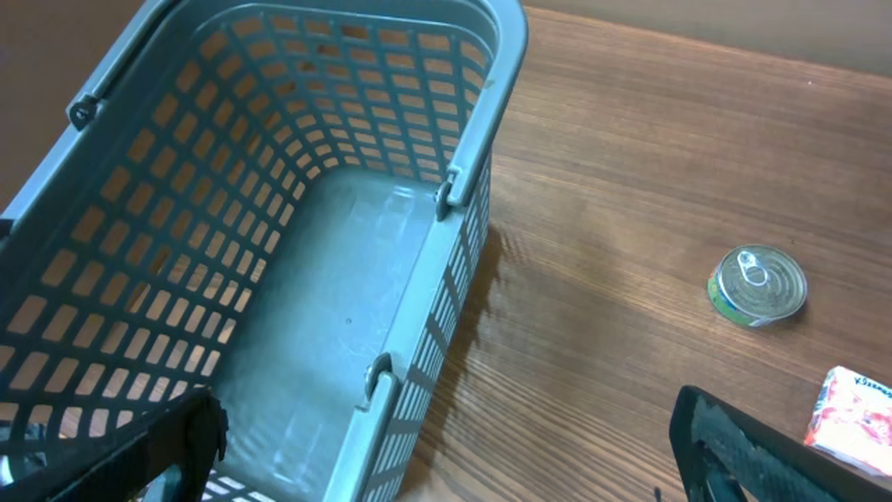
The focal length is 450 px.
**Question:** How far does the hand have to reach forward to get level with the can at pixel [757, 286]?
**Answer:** 30.1 cm

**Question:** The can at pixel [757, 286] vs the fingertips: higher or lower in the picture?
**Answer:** higher

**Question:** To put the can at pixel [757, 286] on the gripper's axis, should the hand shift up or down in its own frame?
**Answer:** down

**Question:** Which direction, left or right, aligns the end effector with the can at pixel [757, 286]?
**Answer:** right

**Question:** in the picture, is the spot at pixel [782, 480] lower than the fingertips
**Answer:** yes

